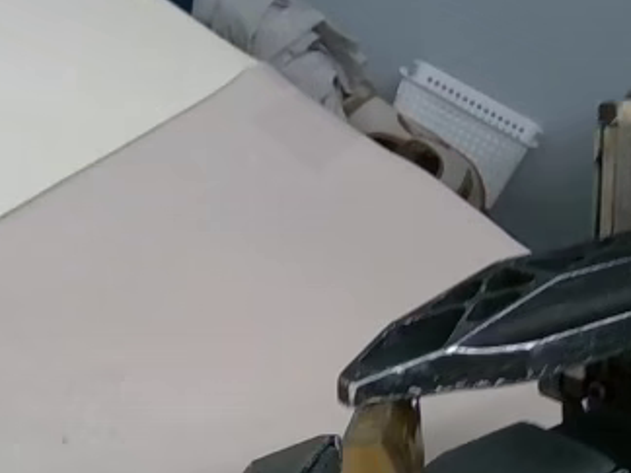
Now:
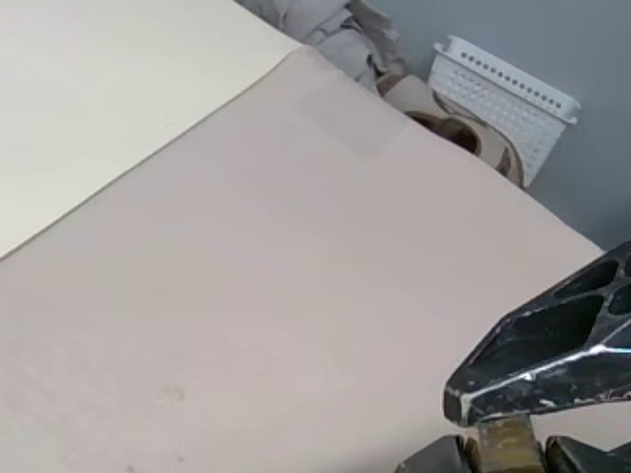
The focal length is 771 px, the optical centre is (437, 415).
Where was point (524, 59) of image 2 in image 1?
[487, 84]
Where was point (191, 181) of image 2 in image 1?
[142, 191]
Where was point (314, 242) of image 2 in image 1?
[262, 252]
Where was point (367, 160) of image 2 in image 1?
[320, 176]
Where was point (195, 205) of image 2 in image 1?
[145, 214]
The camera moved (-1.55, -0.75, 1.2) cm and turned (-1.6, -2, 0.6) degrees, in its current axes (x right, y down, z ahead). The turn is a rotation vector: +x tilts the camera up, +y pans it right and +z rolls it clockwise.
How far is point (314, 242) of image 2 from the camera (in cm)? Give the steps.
Same point in image 1: (262, 252)
Lens distortion: small
Corrected for the turn = (262, 252) rotated by (1.6, 2, -0.6) degrees = (287, 232)
Parallax in x = 287 − 314 = -27 px
Pixels from centre = 287 − 437 = -150 px
Depth = (focal length × move right − pixels from centre × move ahead) / parallax = (771 × (-1.55) − (-150) × 1.2) / (-27) = (-1195.05 − (-180)) / (-27) = -1015.05 / (-27) = 37.6 cm
